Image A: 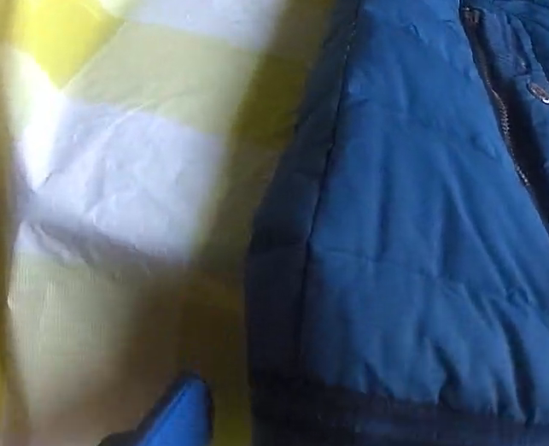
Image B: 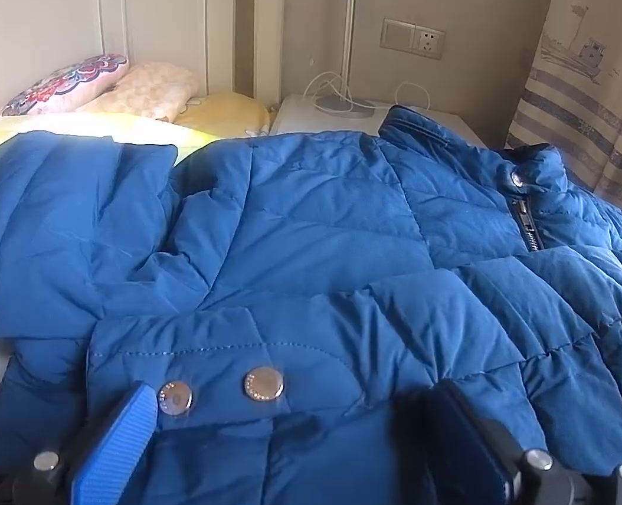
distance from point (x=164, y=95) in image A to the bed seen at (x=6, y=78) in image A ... 5.4 centimeters.
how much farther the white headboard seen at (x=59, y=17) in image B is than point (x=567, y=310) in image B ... 59.6 centimeters.
